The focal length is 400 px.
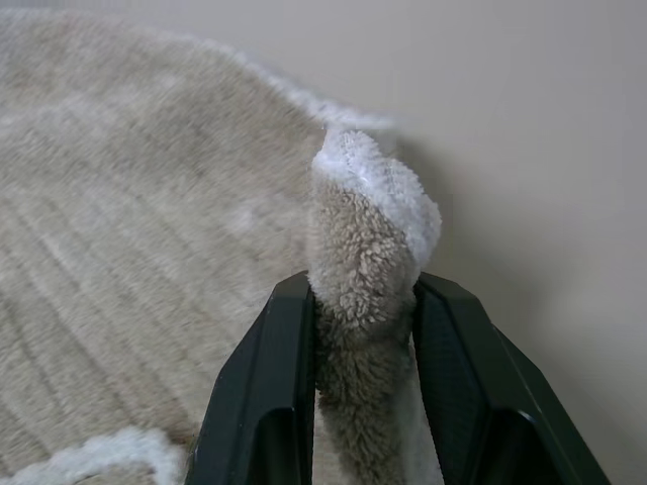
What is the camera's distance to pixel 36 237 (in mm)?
131

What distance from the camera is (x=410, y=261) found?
0.08m

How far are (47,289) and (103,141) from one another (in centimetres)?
5.4

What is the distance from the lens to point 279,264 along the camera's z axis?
111 mm

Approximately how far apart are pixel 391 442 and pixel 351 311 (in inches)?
1.15

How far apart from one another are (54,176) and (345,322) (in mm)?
124

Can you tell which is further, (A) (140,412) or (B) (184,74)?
(B) (184,74)

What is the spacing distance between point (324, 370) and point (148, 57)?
0.14 meters

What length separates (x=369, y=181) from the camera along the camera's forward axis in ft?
0.27

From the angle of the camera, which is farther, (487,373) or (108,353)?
(108,353)

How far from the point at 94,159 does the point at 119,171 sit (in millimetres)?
12

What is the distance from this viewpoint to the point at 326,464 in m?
0.09

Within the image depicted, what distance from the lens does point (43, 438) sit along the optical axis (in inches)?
3.95

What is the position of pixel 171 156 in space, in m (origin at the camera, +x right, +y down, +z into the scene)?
(-0.049, -0.029, 0.133)

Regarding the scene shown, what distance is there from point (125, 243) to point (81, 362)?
1.45 inches

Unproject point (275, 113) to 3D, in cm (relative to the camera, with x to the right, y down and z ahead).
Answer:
(-1.4, -4.3, 13.0)

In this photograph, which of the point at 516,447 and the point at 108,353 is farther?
the point at 108,353

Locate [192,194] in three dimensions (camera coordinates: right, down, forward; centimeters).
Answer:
(-4.0, -1.6, 12.6)

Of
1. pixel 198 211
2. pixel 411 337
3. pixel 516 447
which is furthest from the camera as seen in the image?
pixel 198 211

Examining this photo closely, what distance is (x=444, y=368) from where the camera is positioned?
7.1 cm

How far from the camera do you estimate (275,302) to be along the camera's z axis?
74 mm

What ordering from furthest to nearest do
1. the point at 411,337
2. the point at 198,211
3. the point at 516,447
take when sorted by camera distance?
1. the point at 198,211
2. the point at 411,337
3. the point at 516,447

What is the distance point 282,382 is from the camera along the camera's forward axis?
62 mm
